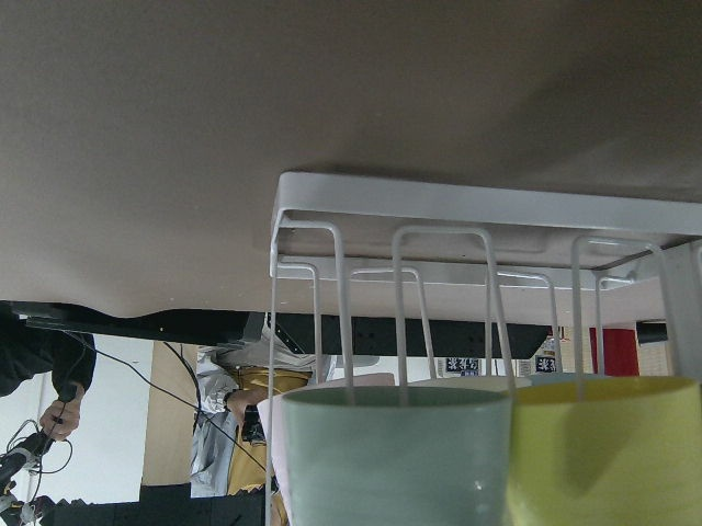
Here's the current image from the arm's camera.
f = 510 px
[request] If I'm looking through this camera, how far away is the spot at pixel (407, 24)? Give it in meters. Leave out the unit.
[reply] 0.108
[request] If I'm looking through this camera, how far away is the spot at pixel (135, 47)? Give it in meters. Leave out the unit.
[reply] 0.117
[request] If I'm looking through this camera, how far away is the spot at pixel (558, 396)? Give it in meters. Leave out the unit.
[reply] 0.206
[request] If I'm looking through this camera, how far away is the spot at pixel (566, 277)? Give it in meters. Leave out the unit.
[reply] 0.336
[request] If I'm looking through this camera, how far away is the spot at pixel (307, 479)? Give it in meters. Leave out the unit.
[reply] 0.147
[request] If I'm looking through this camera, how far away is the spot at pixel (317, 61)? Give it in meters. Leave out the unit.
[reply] 0.121
